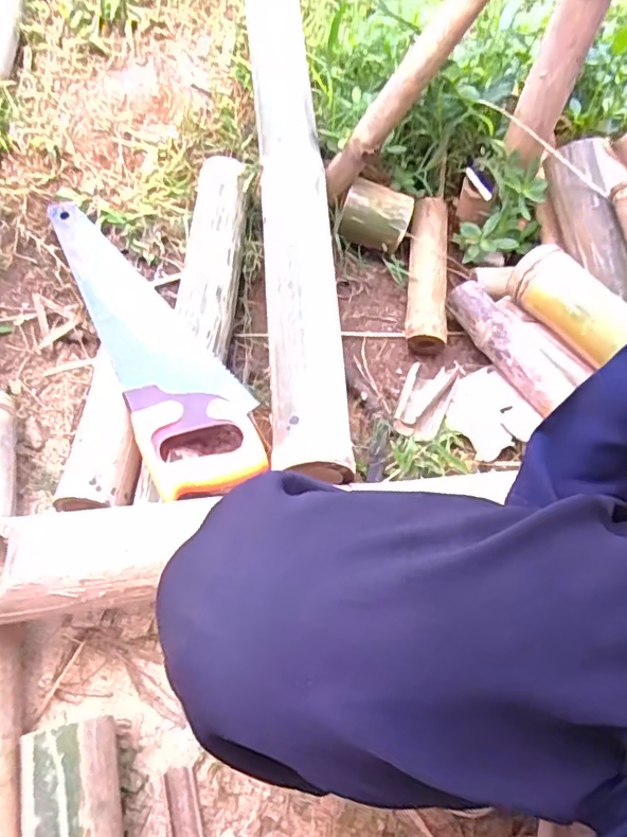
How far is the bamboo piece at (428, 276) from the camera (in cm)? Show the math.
Opposite edges: (426, 197), (425, 354)
Physical size ~ 22.1 cm
Size in pixels = sqrt((426 - 425)**2 + (354 - 197)**2) = 157 px
Focal length ~ 590 px
Distance = focal length * physical size / size in pixels = 590 * 22.1 / 157 = 83.1 cm
